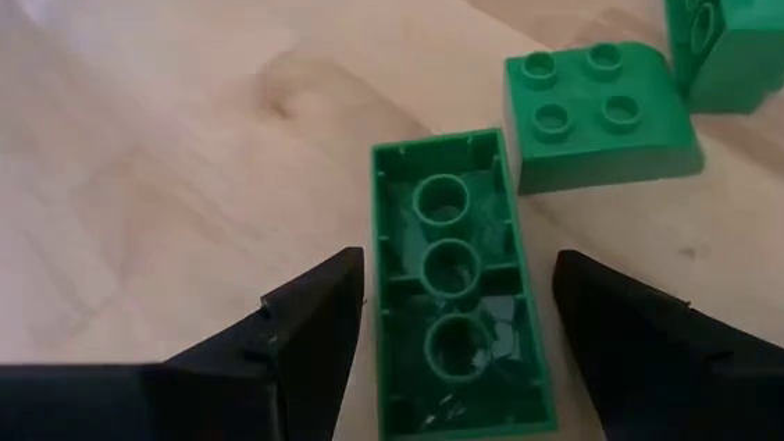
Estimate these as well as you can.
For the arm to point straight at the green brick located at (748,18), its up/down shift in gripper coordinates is 5.8cm up.
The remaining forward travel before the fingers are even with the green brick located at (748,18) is 1.0cm.
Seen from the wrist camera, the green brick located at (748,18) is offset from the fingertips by 6.2cm right.
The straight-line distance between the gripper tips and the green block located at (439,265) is 1.6cm.
